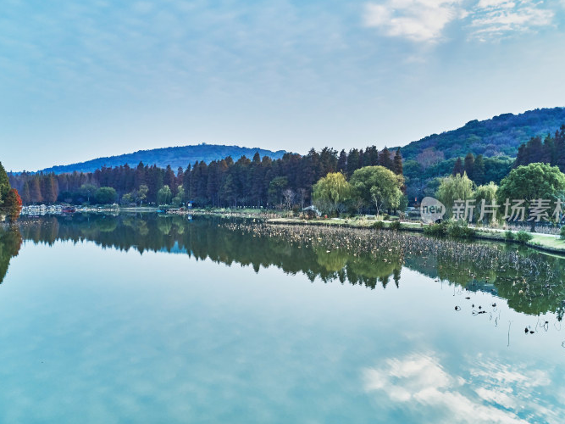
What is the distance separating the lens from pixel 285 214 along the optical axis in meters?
61.1

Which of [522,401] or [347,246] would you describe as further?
[347,246]

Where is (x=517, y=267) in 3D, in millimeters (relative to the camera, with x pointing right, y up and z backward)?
(11533, -2719, -19623)

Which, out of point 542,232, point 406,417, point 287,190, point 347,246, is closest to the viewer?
point 406,417

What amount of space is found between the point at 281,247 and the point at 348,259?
6717mm

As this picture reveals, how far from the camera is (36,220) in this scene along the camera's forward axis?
2182 inches

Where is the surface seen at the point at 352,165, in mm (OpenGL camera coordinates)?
(11334, 7476, -63727)

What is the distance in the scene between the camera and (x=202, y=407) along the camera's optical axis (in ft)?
22.4

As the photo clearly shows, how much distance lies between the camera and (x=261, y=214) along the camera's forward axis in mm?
69414

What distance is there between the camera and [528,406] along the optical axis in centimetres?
712

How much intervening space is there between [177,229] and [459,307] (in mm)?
35068

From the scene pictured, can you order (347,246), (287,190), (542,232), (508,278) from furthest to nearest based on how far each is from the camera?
(287,190) > (542,232) > (347,246) > (508,278)

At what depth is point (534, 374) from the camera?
844 cm

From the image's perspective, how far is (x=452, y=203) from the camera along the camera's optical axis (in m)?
40.3

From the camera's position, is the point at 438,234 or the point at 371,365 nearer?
the point at 371,365

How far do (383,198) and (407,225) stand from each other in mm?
9570

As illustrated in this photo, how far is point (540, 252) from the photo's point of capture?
993 inches

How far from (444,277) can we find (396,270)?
7.66 ft

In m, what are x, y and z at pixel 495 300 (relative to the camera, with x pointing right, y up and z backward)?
(7.53, -3.14, -14.17)

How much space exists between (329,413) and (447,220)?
35.6m

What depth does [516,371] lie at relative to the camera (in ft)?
28.0

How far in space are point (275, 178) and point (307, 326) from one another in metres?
59.9

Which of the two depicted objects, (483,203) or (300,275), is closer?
(300,275)
